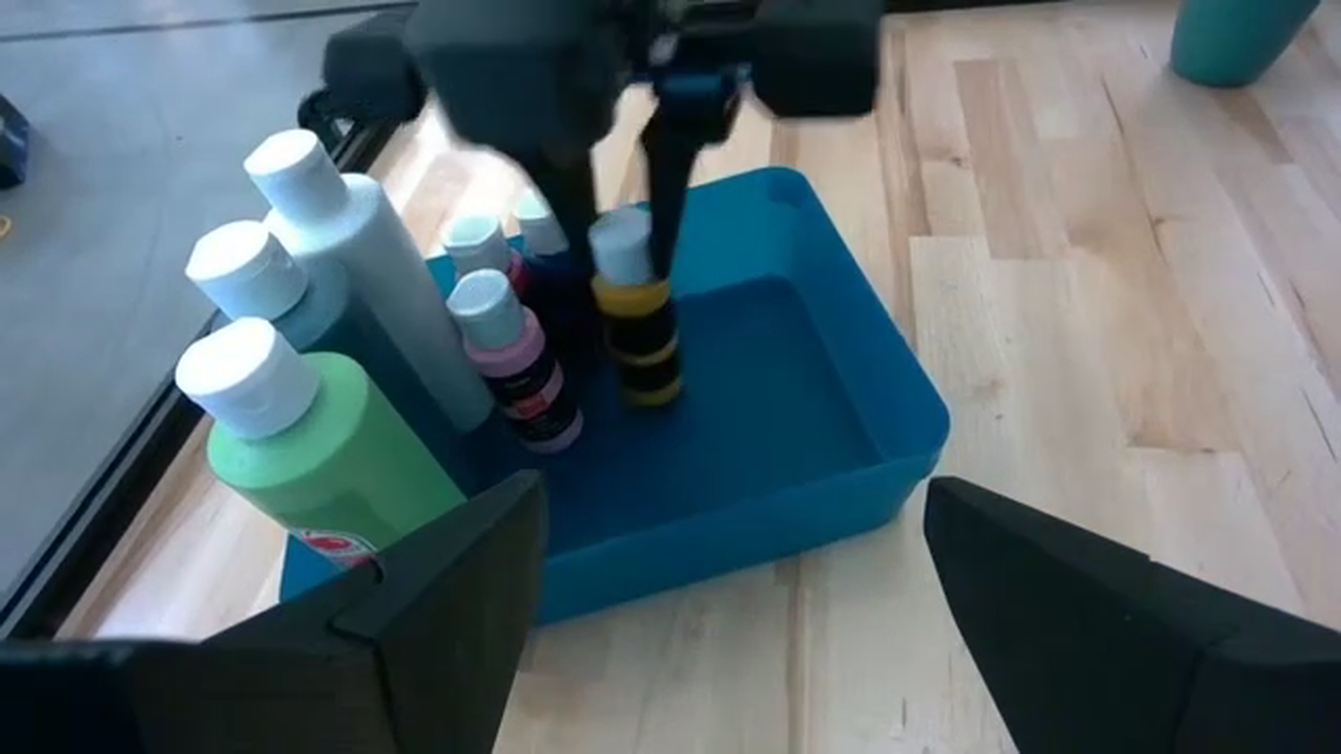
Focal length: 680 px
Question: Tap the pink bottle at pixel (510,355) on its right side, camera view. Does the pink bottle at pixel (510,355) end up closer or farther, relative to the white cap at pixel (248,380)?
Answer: closer

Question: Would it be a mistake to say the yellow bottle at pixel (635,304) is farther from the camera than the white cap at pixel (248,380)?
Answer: no

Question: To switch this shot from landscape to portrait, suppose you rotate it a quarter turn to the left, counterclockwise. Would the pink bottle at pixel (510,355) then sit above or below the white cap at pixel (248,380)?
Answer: above

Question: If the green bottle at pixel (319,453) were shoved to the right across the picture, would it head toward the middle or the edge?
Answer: the middle

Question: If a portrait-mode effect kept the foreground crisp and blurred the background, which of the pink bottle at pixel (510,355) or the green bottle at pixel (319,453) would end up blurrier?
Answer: the pink bottle

